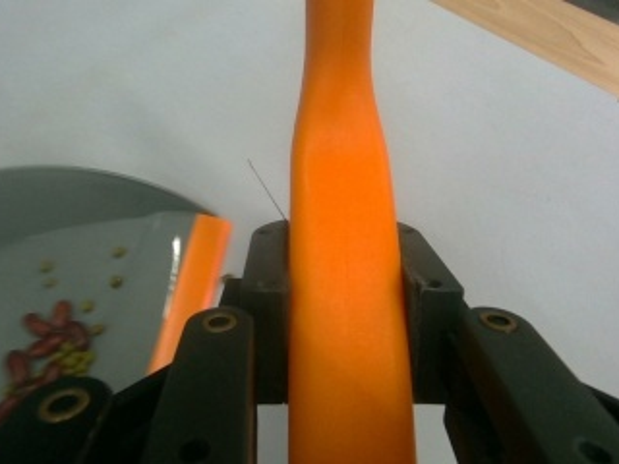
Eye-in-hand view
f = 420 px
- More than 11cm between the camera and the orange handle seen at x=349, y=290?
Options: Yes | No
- No
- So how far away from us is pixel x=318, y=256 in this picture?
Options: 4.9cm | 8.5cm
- 8.5cm
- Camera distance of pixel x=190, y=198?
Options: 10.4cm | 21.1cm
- 21.1cm
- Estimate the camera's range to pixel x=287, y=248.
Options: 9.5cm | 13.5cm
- 9.5cm
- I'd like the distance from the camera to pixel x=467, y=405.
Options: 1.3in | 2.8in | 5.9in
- 2.8in
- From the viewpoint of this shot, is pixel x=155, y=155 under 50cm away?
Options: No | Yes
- Yes
